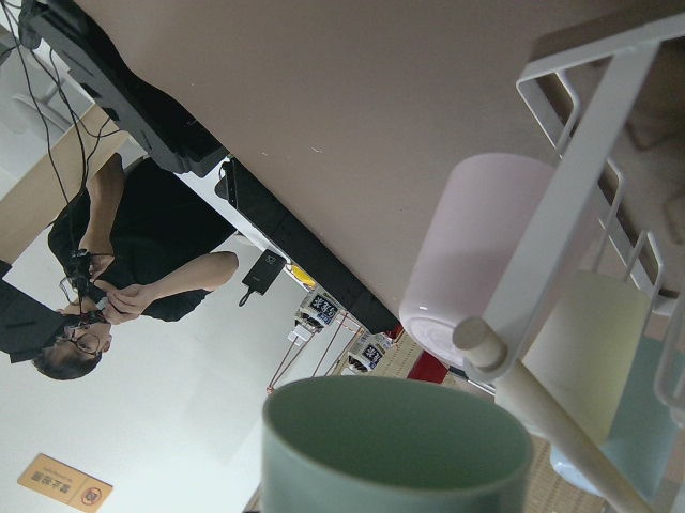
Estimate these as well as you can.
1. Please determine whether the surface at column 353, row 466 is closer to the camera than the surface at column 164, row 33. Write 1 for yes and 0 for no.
1
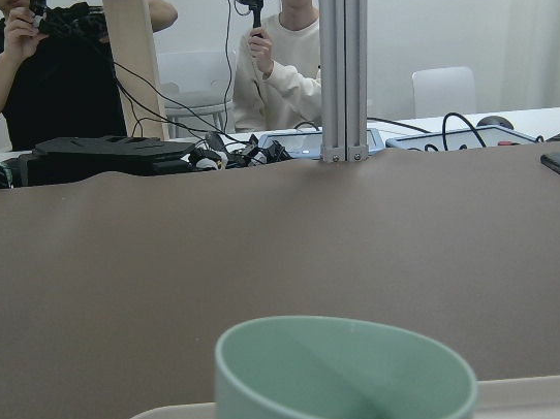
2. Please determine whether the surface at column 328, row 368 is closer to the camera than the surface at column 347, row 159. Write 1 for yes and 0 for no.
1
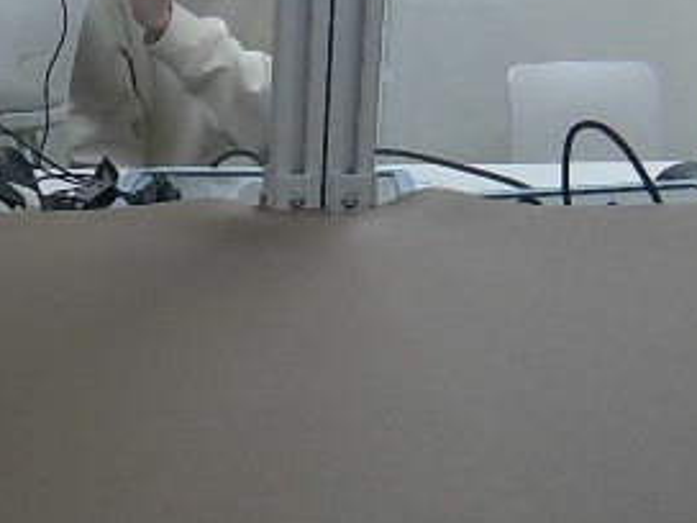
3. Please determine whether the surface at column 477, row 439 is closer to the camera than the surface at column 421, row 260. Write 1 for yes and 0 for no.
1
